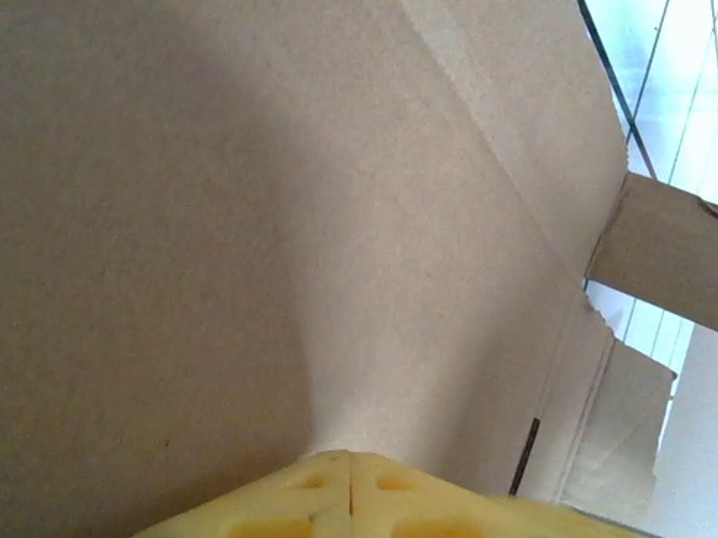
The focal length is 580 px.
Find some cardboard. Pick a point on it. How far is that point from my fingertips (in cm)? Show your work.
Where the fingertips would meet: at (345, 481), depth: about 9.4 cm
Cardboard: at (671, 249), depth: about 22.0 cm
Forward = object depth - fingertip depth = 22.0 - 9.4 = 12.6 cm
Right of the fingertips: about 12.7 cm
Down from the fingertips: about -4.2 cm
Total distance = sqrt(forward^2 + right^2 + down^2) = sqrt(12.6^2 + 12.7^2 + (-4.2)^2) = 18.4 cm
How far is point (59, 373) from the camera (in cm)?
6.5
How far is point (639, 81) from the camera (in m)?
0.221
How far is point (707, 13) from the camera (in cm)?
28.6
